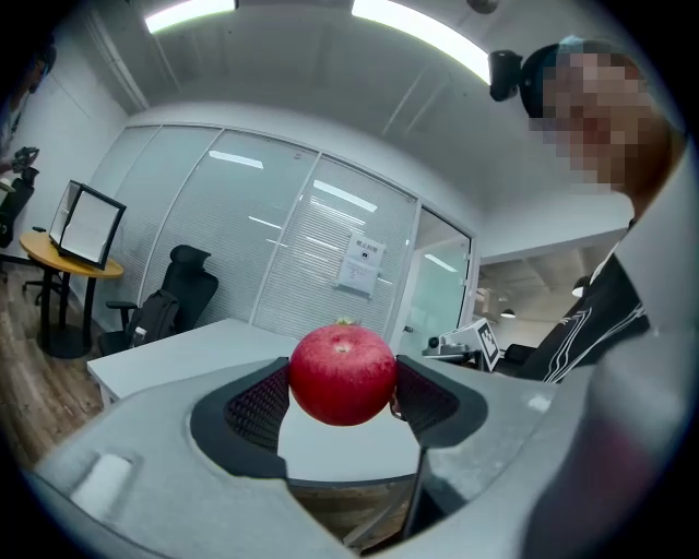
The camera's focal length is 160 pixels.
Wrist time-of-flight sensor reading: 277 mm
Input: Tell me how far into the scene pixel (248,282) sits, measured from the camera. Round it. Tell me briefly.
Output: 1.2 meters.
Input: I need to know which of the apple at pixel (342,372) and pixel (487,222) is farther from the camera. Tell me briefly.
Output: Looks like pixel (487,222).
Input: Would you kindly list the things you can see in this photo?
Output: I can see a round red fruit, gripper jaws, a white table, a black office chair, a backpack, a small round wooden table, glass partitions with blinds, a posted sign, ceiling lights and a person.
Input: For this image, determine the depth of pixel (429,318). Round it. Tell me briefly.
Output: Somewhere near 1.6 meters.
Input: Pixel (398,283) closer than 2.5 meters to the lens? True or false?
Output: True.
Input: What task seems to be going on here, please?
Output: Gripping a round red fruit.
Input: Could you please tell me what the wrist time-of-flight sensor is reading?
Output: The wrist time-of-flight sensor is reading 277 mm.
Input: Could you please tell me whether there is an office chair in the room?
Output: Yes, there is.
